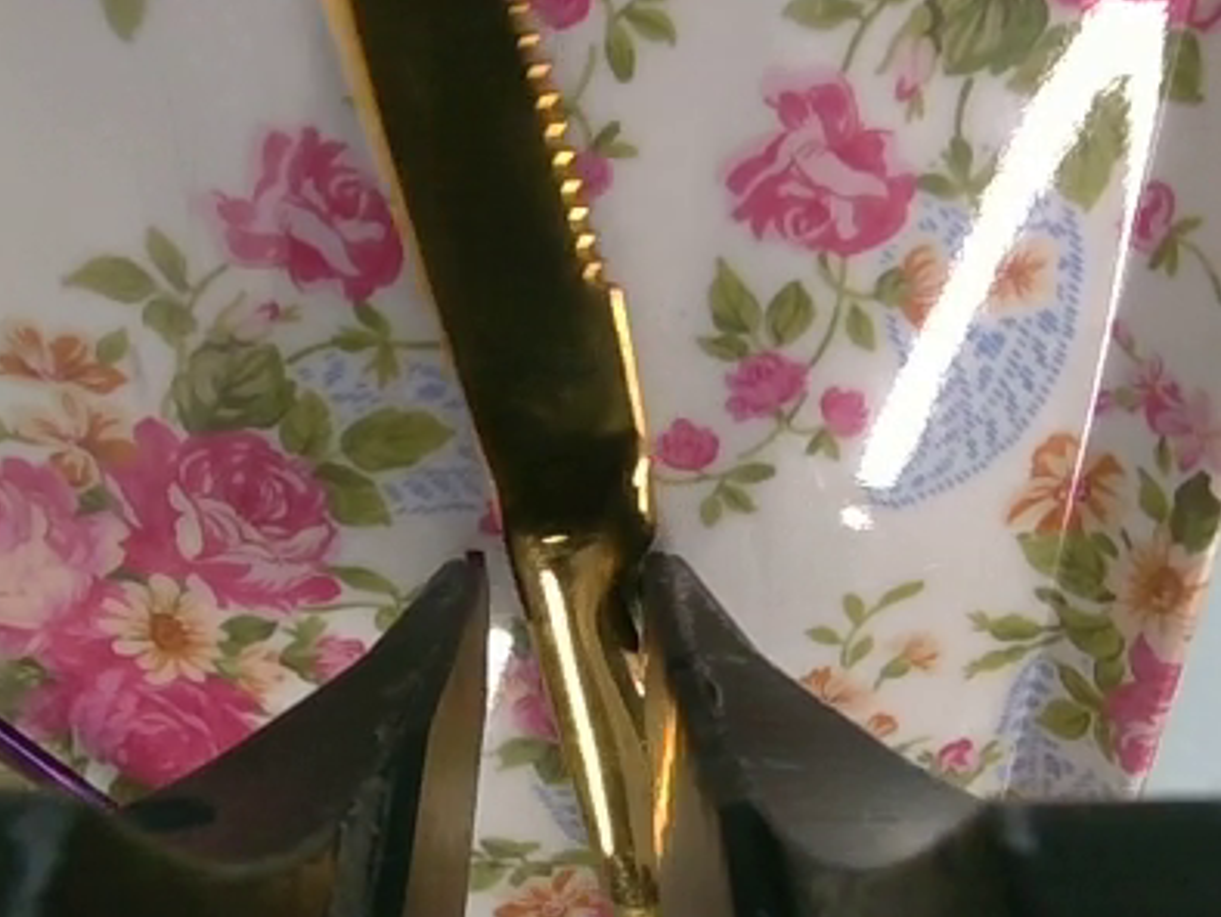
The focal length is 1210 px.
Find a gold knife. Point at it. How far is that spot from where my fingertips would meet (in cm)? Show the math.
Where the fingertips would meet: at (559, 584), depth ≈ 14.9 cm
Gold knife: at (429, 20), depth ≈ 11.3 cm
Ahead = object depth - fingertip depth = 11.3 - 14.9 = -3.6 cm
Right of the fingertips ≈ -1.2 cm
Down from the fingertips ≈ -5.7 cm
Straight-line distance = √(ahead² + right² + down²) = √((-3.6)² + (-1.2)² + (-5.7)²) = 6.8 cm
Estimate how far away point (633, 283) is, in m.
0.13
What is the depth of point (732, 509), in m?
0.15
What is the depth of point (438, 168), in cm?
11.9
